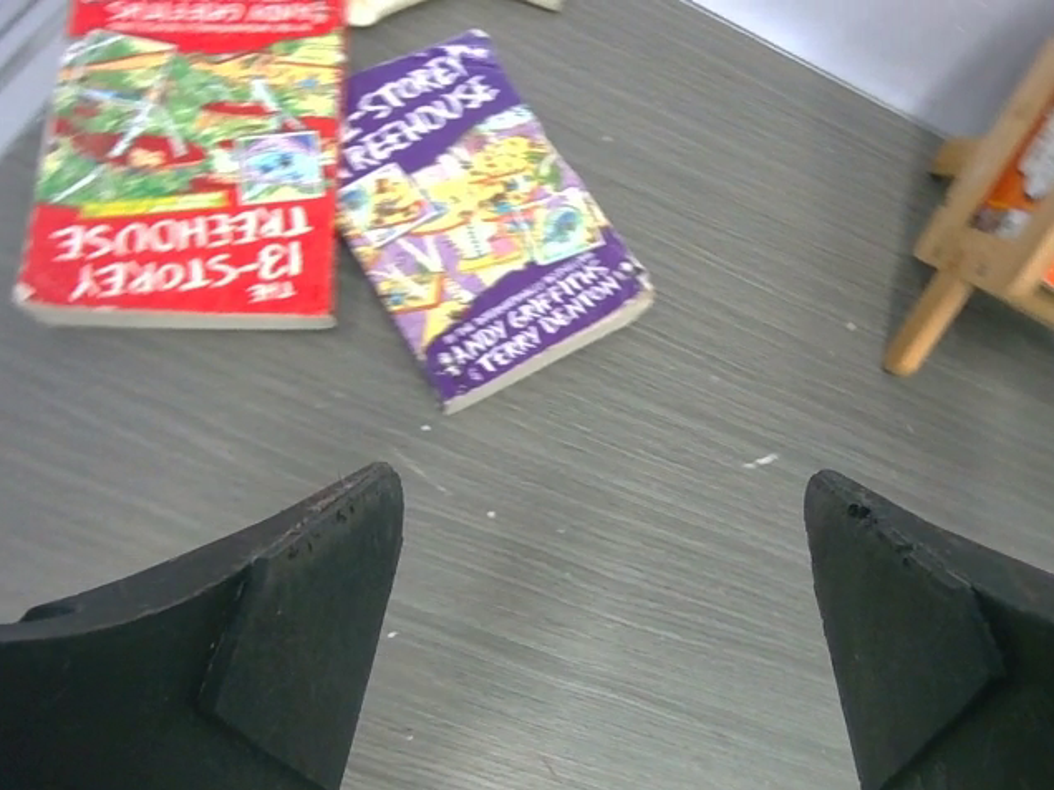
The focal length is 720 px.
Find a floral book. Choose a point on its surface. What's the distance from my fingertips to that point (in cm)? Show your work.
Where the fingertips would meet: pixel (600, 488), depth ≈ 14.9 cm
Floral book: pixel (507, 277), depth ≈ 38.5 cm
Forward = object depth − fingertip depth = 38.5 − 14.9 = 23.6 cm
Right of the fingertips ≈ -5.4 cm
Down from the fingertips ≈ -8.5 cm
Total distance = √(forward² + right² + down²) = √(23.6² + (-5.4)² + (-8.5)²) = 25.7 cm
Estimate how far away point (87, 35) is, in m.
0.355
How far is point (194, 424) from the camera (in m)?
0.337
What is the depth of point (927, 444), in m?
0.458
